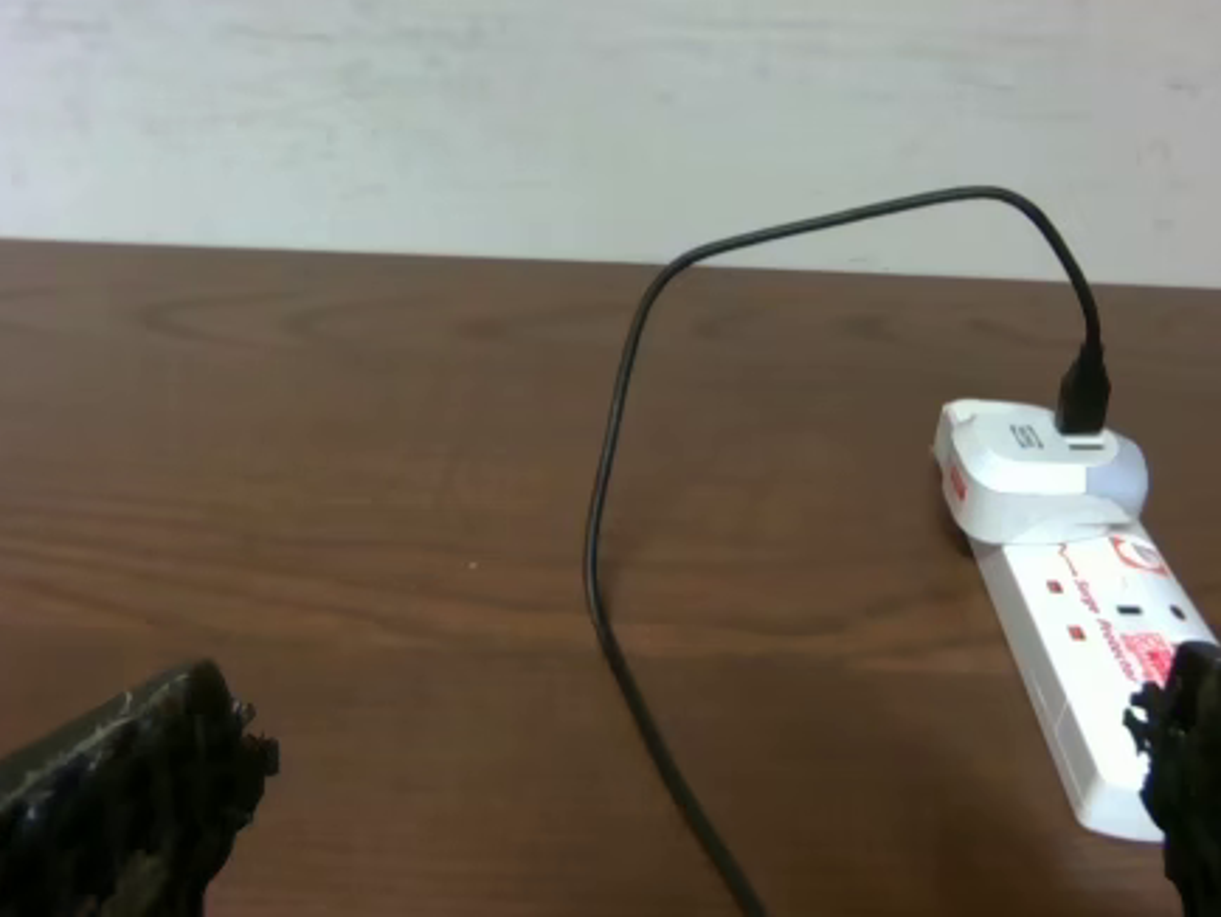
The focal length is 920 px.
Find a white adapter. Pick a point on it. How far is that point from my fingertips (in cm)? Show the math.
Where the fingertips would meet: at (676, 741), depth ≈ 9.5 cm
White adapter: at (1045, 490), depth ≈ 32.6 cm
Forward = object depth - fingertip depth = 32.6 - 9.5 = 23.1 cm
Right of the fingertips ≈ 13.1 cm
Down from the fingertips ≈ -0.5 cm
Total distance = √(forward² + right² + down²) = √(23.1² + 13.1² + (-0.5)²) = 26.6 cm
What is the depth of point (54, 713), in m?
0.295
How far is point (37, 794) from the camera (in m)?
0.066
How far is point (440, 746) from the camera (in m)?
0.285
